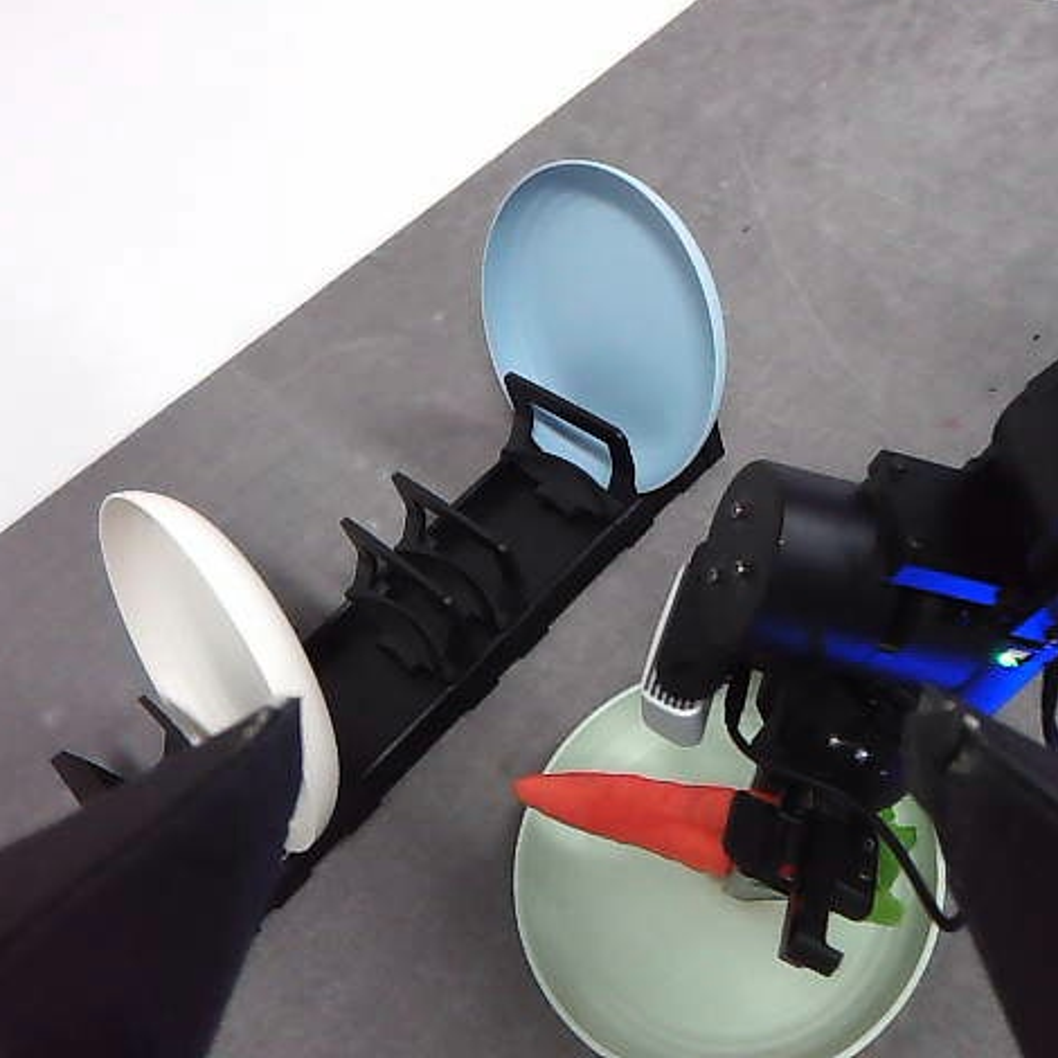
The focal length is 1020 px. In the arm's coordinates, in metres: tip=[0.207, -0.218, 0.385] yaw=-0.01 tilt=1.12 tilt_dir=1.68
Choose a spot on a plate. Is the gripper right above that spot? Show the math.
Plate: pixel (626, 957)
Where the gripper would land: below the picture
Gap right in the picture ≈ -0.080 m
Gap up in the picture ≈ 0.102 m
Picture right, in the arm's axes = (cos(yaw), sin(yaw)) = (cos(-0.01), sin(-0.01)) = (1.000, -0.010)
Picture up, in the arm's axes = (-sin(yaw), cos(yaw)) = (0.010, 1.000)
Move = gap right · picture right + gap up · picture up = -0.080 · (1.000, -0.010) + 0.102 · (0.010, 1.000) = (-0.079, 0.103) m
New position = tip + move = (0.207, -0.218) + (-0.079, 0.103) = (0.128, -0.115) m
Distance to move = √((-0.079)² + 0.103²) = 0.130 m
Lined up (within 0.02 m)? 0.130 ≥ 0.02, so no
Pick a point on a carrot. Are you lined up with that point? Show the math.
Carrot: pixel (626, 809)
Where the gripper would land: below the picture
Gap right in the picture ≈ -0.057 m
Gap up in the picture ≈ 0.124 m
Picture right, in the arm's axes = (cos(yaw), sin(yaw)) = (cos(-0.01), sin(-0.01)) = (1.000, -0.010)
Picture up, in the arm's axes = (-sin(yaw), cos(yaw)) = (0.010, 1.000)
Move = gap right · picture right + gap up · picture up = -0.057 · (1.000, -0.010) + 0.124 · (0.010, 1.000) = (-0.056, 0.125) m
New position = tip + move = (0.207, -0.218) + (-0.056, 0.125) = (0.151, -0.093) m
Distance to move = √((-0.056)² + 0.125²) = 0.137 m
Lined up (within 0.02 m)? 0.137 ≥ 0.02, so no
